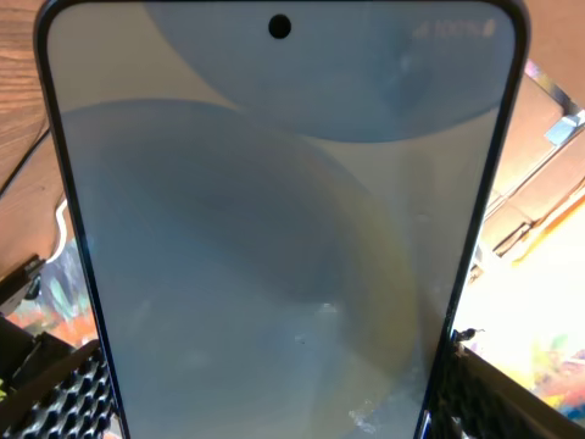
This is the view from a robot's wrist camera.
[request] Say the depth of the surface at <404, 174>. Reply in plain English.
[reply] The surface at <404, 174> is at a depth of 2.8 inches.
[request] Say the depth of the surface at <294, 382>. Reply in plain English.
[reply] The surface at <294, 382> is at a depth of 3.6 inches.
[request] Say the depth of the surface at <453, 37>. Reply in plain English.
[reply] The surface at <453, 37> is at a depth of 2.5 inches.
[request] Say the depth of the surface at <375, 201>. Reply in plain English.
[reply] The surface at <375, 201> is at a depth of 2.9 inches.
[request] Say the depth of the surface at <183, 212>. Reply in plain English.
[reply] The surface at <183, 212> is at a depth of 2.9 inches.
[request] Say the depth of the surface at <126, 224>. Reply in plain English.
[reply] The surface at <126, 224> is at a depth of 2.9 inches.
